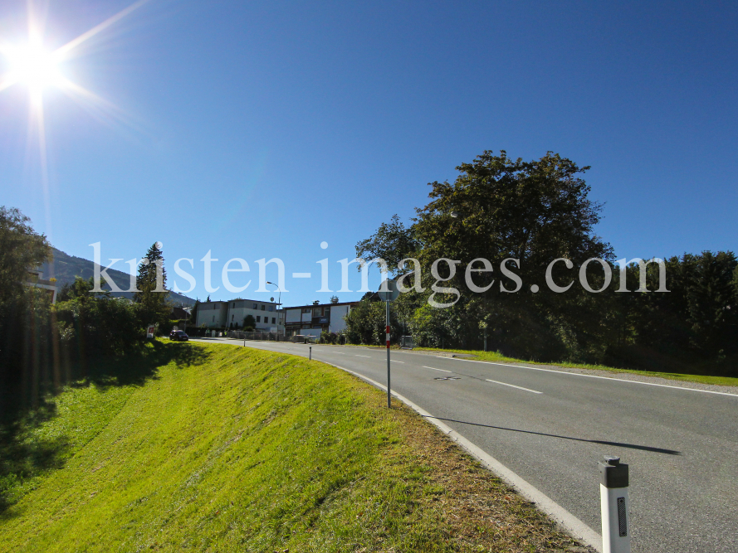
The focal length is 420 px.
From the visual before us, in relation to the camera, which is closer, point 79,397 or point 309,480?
point 309,480

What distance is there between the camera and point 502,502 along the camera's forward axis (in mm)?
3822

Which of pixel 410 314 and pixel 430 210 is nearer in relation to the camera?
pixel 430 210

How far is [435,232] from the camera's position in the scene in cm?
2810

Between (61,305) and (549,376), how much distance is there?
38.2m

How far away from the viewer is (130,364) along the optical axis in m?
32.9

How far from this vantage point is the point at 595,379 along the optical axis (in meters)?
12.1

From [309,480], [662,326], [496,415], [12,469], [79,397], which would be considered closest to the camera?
[309,480]

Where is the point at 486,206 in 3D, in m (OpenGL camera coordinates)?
(7.92, 4.75, -27.95)

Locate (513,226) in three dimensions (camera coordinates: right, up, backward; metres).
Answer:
(9.82, 3.37, -28.06)

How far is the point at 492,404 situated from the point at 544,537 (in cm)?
561

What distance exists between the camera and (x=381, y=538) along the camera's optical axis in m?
3.74

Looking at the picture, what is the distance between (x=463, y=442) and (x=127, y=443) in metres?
14.9

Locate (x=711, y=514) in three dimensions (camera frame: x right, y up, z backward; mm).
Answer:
(2922, -2033, -3486)

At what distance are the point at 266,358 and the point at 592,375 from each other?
15.2 meters

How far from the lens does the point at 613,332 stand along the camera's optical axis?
1454 inches

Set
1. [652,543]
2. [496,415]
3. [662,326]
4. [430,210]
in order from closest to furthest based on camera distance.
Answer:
[652,543], [496,415], [430,210], [662,326]

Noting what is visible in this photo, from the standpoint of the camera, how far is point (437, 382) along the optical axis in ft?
39.8

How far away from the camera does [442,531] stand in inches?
138

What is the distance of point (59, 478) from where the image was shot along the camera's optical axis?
47.3 feet

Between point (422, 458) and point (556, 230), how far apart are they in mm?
25639

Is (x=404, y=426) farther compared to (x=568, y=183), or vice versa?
(x=568, y=183)

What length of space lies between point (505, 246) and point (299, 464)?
2467cm
